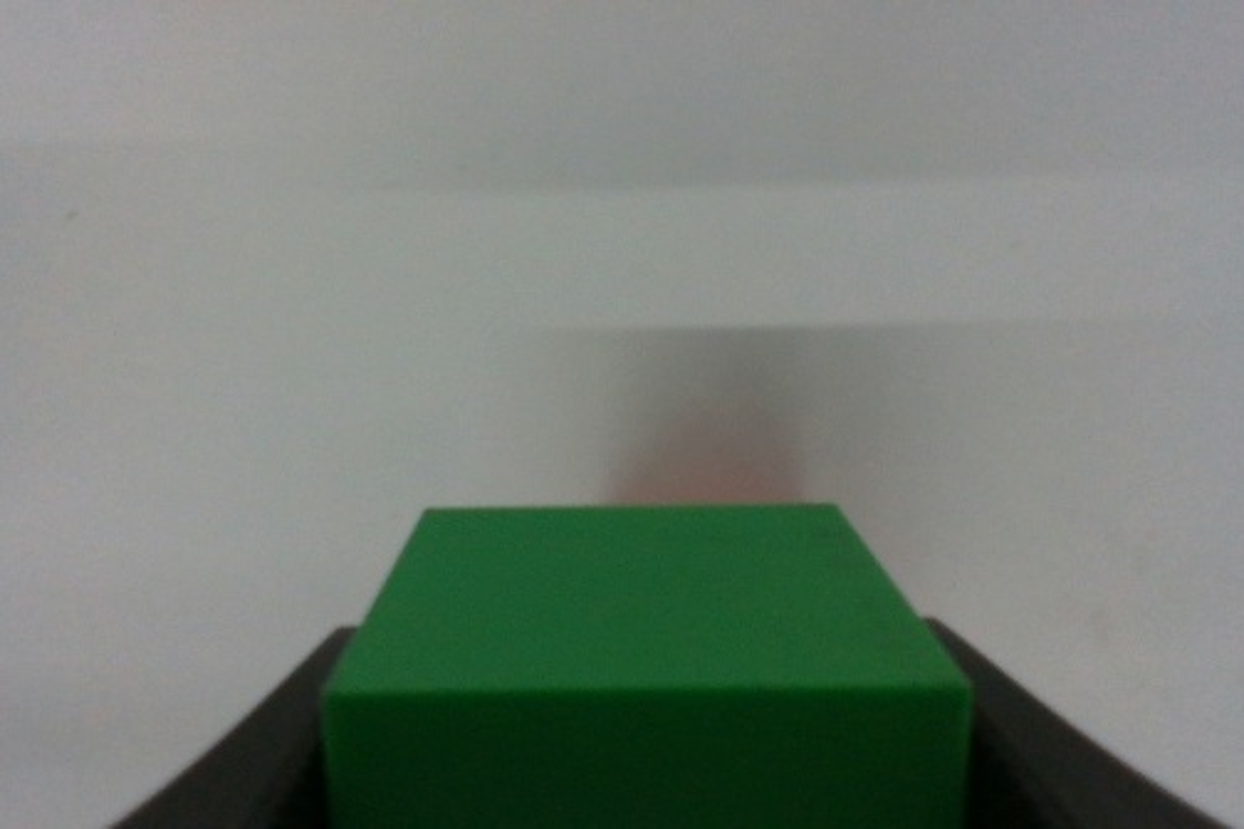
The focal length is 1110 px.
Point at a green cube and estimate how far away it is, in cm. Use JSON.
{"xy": [651, 706], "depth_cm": 9.1}
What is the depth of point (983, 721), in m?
0.101
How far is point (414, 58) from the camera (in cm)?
25.3
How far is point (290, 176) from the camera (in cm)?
25.2
